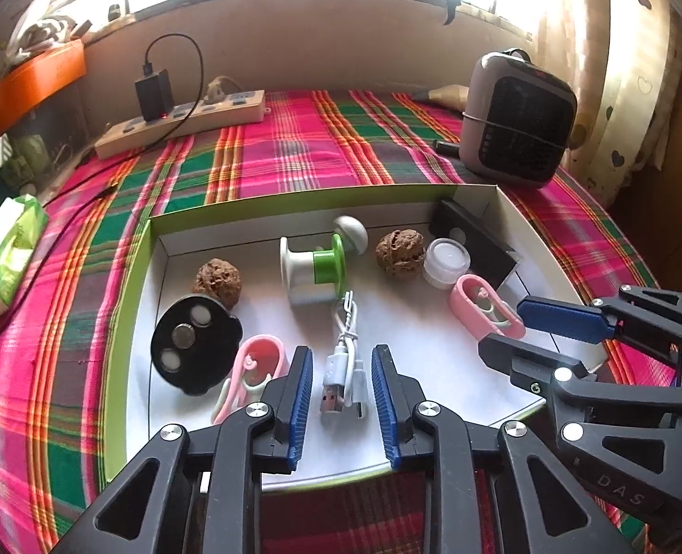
Q: What distance separates pixel (486, 258) from the camera?
1: 6 inches
2: 30 inches
3: 14 inches
A: 1
Q: Need depth of pixel (357, 396) from the camera.
1: 5 inches
2: 7 inches
A: 1
Q: Give the depth of pixel (535, 409) relative to the camera.
1: 8 inches
2: 5 inches
A: 2
Q: Give me the range from the camera to pixel (206, 192).
1: 2 inches
2: 4 inches
3: 1 inch
4: 8 inches
A: 4
